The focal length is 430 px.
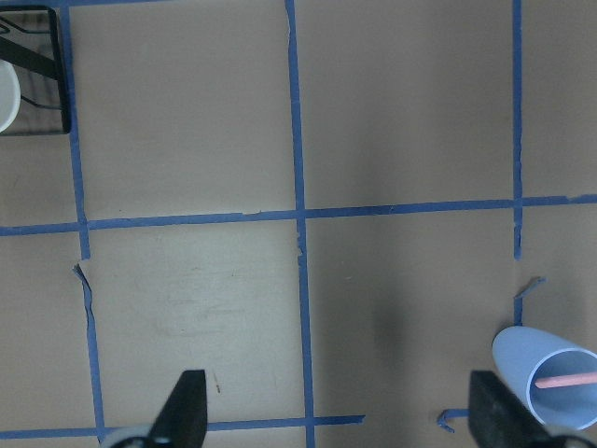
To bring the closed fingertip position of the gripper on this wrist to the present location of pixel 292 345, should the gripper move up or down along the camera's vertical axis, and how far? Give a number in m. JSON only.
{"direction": "down", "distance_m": 0.079}

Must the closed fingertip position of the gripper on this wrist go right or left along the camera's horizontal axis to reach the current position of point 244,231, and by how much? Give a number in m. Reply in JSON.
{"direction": "left", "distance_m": 0.075}

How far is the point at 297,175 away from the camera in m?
0.475

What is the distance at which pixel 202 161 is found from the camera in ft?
1.552

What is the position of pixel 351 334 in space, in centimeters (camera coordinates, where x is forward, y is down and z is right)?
(49.0, 12.3, 5.7)

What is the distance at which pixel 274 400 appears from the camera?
0.496 m

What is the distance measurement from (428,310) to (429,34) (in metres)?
0.302

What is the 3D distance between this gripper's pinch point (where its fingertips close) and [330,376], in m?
0.353

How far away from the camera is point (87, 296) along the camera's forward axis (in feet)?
1.589

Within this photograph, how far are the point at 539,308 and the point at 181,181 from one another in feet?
1.397

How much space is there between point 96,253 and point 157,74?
0.680 feet

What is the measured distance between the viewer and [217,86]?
0.467 meters

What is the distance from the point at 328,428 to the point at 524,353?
9.04 inches

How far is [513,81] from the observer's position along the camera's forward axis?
1.535 feet

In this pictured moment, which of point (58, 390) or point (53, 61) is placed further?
point (58, 390)

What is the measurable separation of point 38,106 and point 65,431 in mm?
366

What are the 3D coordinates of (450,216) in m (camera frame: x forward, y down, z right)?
(0.479, -0.011, 0.165)

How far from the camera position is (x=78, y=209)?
476 mm

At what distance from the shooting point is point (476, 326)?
0.490m

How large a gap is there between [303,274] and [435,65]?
268mm

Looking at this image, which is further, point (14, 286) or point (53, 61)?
point (14, 286)

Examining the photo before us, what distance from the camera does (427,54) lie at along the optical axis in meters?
0.465

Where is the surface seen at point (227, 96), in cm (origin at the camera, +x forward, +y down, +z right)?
(46.8, -14.0, -8.0)

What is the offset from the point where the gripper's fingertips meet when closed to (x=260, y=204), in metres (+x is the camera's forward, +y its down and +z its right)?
(0.317, -0.081, -0.057)
